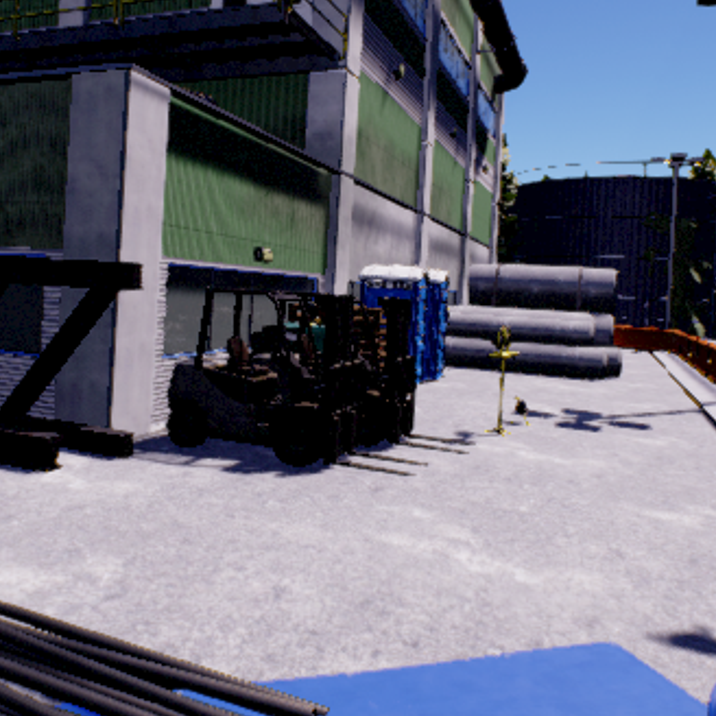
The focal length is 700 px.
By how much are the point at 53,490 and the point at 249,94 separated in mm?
12765

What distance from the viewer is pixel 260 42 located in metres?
15.1

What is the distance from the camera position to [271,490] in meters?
7.96

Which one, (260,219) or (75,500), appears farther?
(260,219)

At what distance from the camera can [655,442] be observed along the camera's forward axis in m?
12.5

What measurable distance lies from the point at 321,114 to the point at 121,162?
844 cm

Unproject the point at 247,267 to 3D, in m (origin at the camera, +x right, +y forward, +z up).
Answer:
(-2.09, 12.91, 1.75)

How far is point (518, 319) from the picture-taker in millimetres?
23180

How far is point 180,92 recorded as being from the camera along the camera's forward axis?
32.3 ft

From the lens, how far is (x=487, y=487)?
8749mm

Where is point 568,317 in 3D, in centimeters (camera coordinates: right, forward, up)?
(723, 2469, 153)

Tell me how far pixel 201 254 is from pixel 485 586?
24.6ft

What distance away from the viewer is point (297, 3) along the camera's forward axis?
16.5m

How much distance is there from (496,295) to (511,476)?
65.0 ft

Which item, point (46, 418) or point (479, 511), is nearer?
point (479, 511)

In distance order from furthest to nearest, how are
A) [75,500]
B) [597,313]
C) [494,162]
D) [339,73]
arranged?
[494,162]
[597,313]
[339,73]
[75,500]

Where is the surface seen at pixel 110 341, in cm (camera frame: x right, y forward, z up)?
(-332, 915, 25)

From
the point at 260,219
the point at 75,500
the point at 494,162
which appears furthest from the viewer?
the point at 494,162

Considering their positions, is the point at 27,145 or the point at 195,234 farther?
the point at 195,234

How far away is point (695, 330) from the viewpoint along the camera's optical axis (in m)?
55.0

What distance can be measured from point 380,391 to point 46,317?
205 inches

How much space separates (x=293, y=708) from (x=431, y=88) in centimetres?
2302

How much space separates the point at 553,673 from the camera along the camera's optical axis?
175 inches
